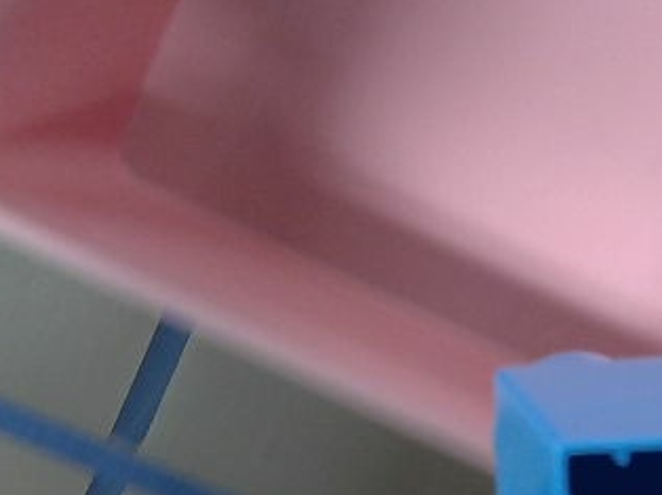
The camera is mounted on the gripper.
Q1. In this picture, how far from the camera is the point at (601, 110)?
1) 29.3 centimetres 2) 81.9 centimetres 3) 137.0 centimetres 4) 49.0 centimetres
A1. 1

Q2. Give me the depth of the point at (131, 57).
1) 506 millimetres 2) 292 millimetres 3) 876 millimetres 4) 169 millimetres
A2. 2

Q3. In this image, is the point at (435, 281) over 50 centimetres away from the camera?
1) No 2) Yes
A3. 1

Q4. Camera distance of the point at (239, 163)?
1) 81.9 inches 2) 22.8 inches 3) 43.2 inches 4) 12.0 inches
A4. 4

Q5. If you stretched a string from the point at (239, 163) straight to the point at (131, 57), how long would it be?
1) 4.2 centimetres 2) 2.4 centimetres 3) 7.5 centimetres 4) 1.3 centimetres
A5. 1

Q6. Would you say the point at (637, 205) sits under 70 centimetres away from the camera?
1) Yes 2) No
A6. 1

